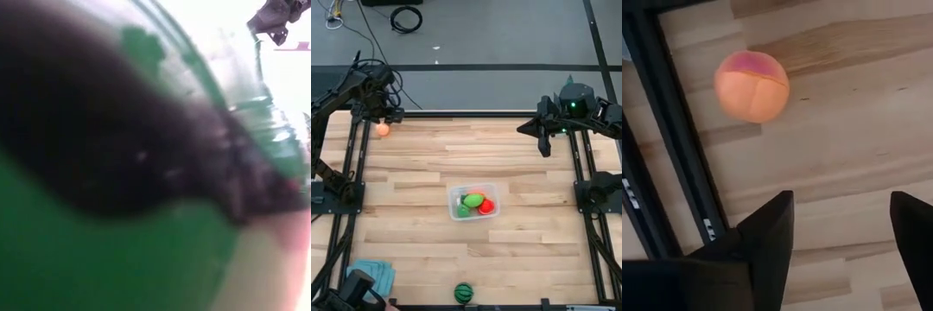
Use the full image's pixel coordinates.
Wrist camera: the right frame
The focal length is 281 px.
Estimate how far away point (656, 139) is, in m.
0.243
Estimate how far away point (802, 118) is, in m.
0.239
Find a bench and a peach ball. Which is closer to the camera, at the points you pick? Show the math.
Bench: at (929, 112), depth ≈ 23.8 cm
Peach ball: at (752, 85), depth ≈ 18.7 cm
Compare the depths: 18.7 < 23.8
Answer: peach ball
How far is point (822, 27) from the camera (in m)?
0.217
